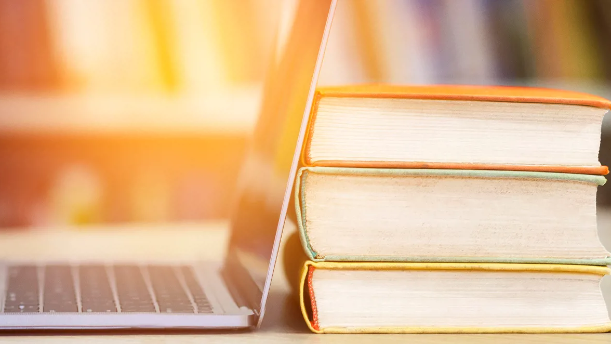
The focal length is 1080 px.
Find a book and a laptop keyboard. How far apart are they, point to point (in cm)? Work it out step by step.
Book: at (454, 299), depth ≈ 51.5 cm
Laptop keyboard: at (104, 290), depth ≈ 55.2 cm
Difference across the image ≈ 17.1 cm
Depth difference = 55.2 - 51.5 = 3.7 cm
Total distance = sqrt(difference across the image^2 + depth difference^2) = sqrt(17.1^2 + 3.7^2) = 17.5 cm
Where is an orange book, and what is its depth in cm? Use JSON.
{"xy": [455, 127], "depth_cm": 51.0}
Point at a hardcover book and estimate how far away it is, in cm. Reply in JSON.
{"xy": [448, 216], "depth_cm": 51.2}
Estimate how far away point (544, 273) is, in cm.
51.7
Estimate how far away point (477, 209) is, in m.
0.51
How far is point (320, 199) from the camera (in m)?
0.51
